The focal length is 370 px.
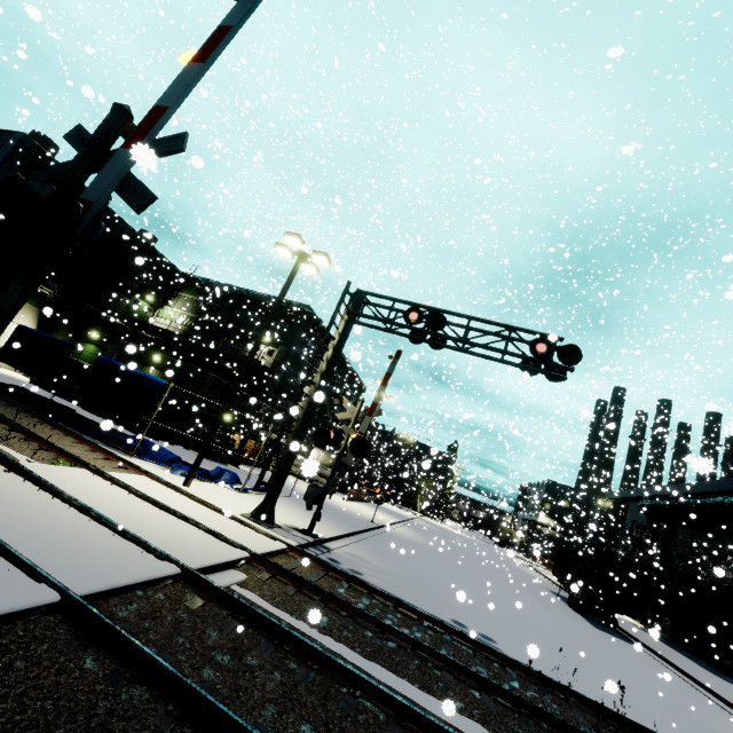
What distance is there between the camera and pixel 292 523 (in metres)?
13.5

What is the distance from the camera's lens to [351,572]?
11.4m

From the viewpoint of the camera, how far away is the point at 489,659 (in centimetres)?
848

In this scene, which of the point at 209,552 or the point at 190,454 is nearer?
the point at 209,552

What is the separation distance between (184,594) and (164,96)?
6.69m

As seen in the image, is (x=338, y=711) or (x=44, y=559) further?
(x=44, y=559)

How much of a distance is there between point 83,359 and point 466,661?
31369 mm

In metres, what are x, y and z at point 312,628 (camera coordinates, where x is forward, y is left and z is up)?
(6.68, 0.99, -4.77)

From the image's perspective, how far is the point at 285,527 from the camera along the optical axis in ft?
41.2

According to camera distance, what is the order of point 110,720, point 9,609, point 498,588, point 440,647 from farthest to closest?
point 498,588
point 440,647
point 9,609
point 110,720

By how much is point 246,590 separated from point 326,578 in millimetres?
2895

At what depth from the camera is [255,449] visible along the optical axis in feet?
103

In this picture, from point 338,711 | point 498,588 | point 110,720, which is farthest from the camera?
point 498,588

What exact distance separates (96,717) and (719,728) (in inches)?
657

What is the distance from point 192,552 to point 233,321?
104 ft

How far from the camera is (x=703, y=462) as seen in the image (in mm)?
3641

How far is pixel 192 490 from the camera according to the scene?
1234 cm

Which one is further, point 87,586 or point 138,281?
point 138,281

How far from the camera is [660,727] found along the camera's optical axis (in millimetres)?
8875

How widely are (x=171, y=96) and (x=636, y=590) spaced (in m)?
28.0

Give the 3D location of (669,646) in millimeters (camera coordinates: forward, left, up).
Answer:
(22703, -18766, -17347)

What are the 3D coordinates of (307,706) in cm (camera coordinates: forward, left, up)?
(441, 71, -409)

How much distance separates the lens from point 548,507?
69.7 metres
